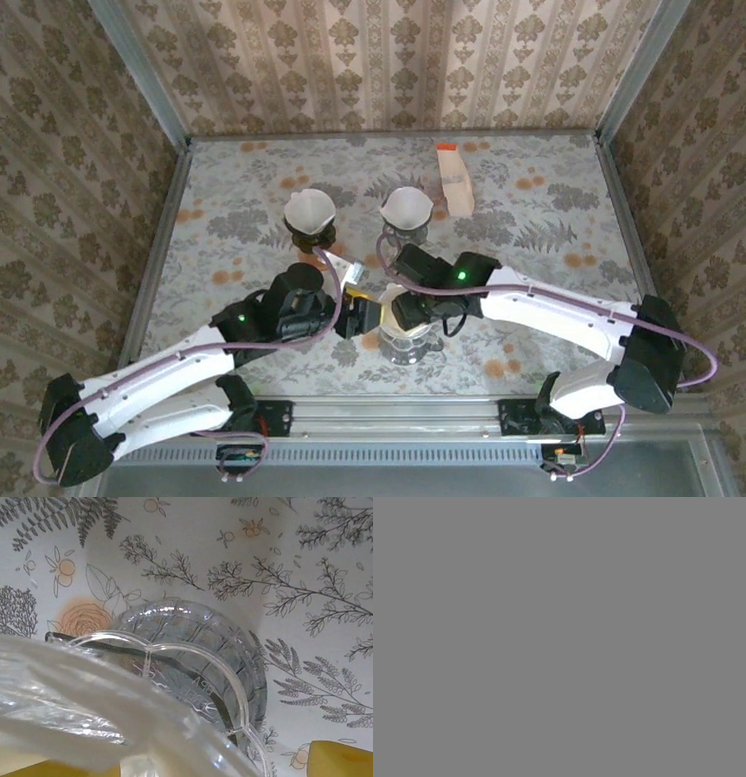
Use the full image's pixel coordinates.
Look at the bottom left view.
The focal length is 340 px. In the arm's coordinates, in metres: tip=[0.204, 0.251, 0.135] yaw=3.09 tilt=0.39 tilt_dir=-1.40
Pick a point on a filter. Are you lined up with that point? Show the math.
Filter: at (34, 682)
Spot straight below the gripper: (228, 676)
Offset right in the image ≈ -0.122 m
Offset up in the image ≈ -0.003 m
Image right, in the arm's axes = (cos(yaw), sin(yaw)) = (cos(3.09), sin(3.09)) = (-0.999, 0.052)
Image up, in the arm's axes = (-sin(yaw), cos(yaw)) = (-0.052, -0.999)
Move = offset right × image right + offset up × image up = -0.122 × (-0.999, 0.052) + (-0.003) × (-0.052, -0.999) = (0.122, -0.003) m
Target = tip + move = (0.204, 0.251) + (0.122, -0.003) = (0.326, 0.248) m
Length of the move = √(0.122² + (-0.003)²) = 0.122 m
Lined up (within 0.02 m)? 0.122 ≥ 0.02, so no
